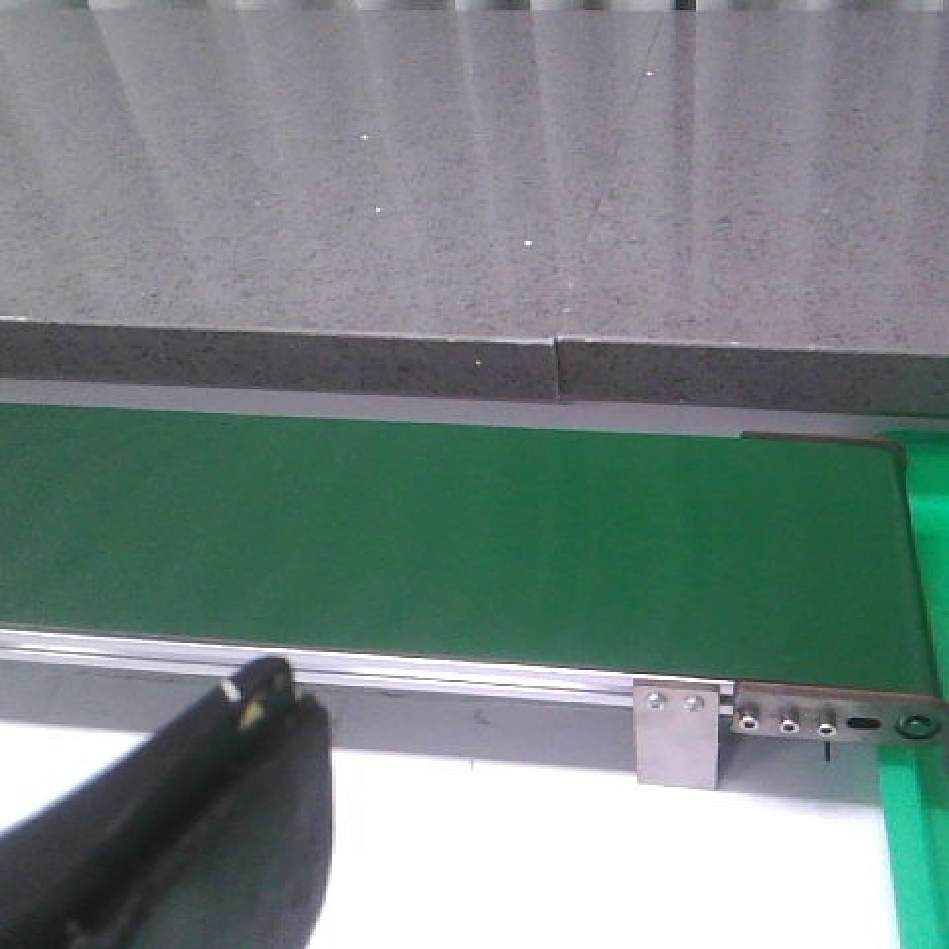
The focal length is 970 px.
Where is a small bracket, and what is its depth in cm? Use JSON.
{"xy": [677, 710], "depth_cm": 38.2}
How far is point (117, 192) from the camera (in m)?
0.70
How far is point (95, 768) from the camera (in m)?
0.44
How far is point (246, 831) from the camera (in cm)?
9.6
